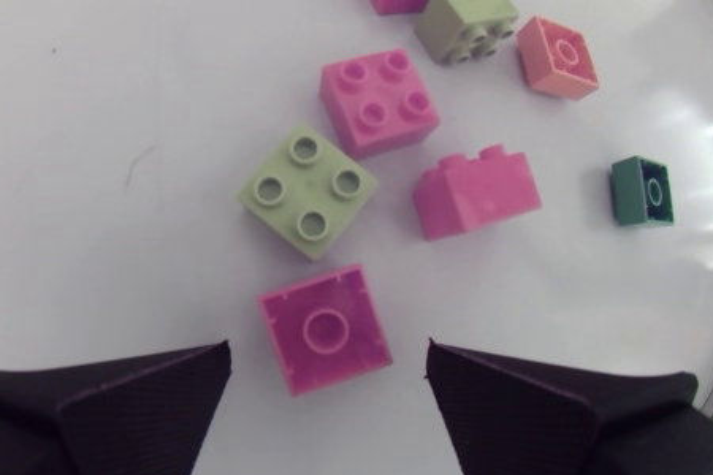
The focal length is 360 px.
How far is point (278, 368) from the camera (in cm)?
12.2
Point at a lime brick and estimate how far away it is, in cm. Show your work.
Pixel: (306, 190)
Opposite edges: (268, 158), (348, 224)
Apparent size = √((348 − 268)² + (224 − 158)²) = 104 px
Physical size ≈ 3.1 cm
Depth = focal length × physical size ÷ apparent size = 360 × 3.1 ÷ 104 = 10.7 cm
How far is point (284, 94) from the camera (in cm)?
12.5
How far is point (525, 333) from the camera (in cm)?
12.9
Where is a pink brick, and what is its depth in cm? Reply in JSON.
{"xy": [324, 326], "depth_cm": 10.4}
